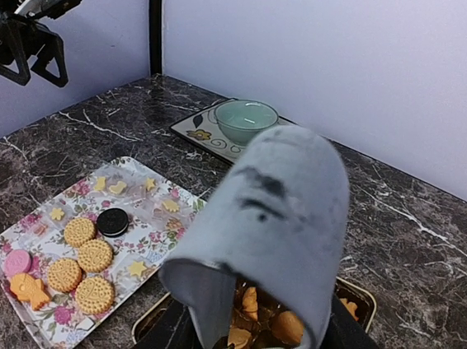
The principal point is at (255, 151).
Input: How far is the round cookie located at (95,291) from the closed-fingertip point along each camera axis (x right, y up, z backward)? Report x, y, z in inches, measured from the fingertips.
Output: (-7.1, -4.2, -6.4)
